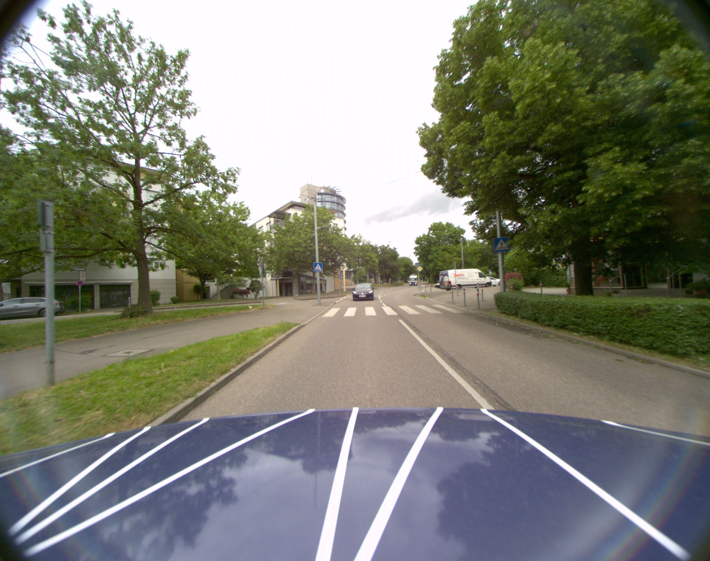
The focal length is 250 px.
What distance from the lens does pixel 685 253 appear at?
18.0ft

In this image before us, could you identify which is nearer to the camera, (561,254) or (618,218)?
(618,218)

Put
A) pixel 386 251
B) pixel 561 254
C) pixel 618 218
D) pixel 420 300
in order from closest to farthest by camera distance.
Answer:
pixel 618 218 → pixel 561 254 → pixel 420 300 → pixel 386 251

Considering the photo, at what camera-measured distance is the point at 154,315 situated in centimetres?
1115

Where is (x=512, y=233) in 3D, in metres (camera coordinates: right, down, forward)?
(6.55, -2.09, 10.42)

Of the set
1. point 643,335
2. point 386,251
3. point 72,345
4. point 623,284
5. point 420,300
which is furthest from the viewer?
point 386,251

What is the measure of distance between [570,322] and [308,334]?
7.10 meters

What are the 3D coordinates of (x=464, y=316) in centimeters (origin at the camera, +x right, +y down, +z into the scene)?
(459, 143, 1063)

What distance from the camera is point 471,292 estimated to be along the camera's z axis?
917 inches

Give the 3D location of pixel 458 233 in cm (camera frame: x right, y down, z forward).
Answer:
(2256, -1107, 5524)

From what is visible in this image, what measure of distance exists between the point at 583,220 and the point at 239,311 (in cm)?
1465

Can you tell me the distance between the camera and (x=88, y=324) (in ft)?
33.1

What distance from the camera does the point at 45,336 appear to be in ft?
11.5

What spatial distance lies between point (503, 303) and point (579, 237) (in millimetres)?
3400

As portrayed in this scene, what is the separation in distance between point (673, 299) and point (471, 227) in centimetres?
775

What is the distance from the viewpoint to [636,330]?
4.64 meters

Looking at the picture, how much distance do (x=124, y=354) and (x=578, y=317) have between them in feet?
35.9

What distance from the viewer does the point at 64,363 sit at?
5.68 meters

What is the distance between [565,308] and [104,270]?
126 ft

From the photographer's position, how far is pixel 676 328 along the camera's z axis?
4094 millimetres

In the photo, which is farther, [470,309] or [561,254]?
[470,309]

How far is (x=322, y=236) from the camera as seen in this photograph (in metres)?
33.9

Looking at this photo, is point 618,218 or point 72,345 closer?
point 618,218
